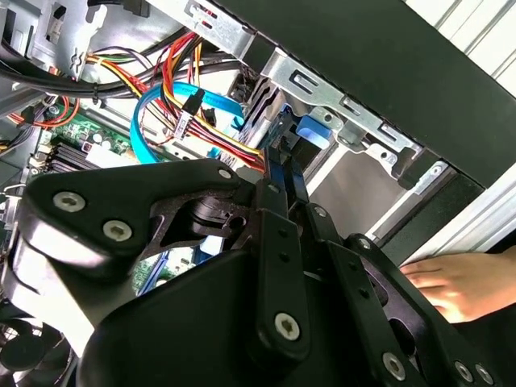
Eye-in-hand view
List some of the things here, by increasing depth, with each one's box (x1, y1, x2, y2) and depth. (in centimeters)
- metal drive bracket: [148, 0, 255, 60], 11.8 cm
- metal drive bracket: [261, 48, 421, 153], 13.0 cm
- blue plastic latch: [296, 116, 331, 149], 14.9 cm
- metal drive bracket: [29, 0, 107, 78], 22.3 cm
- black cable: [0, 62, 232, 99], 22.8 cm
- black cable: [109, 60, 241, 98], 24.8 cm
- green circuit board: [49, 114, 131, 155], 30.2 cm
- black cooling fan: [0, 318, 71, 387], 32.4 cm
- blue flat cable: [137, 252, 170, 297], 38.9 cm

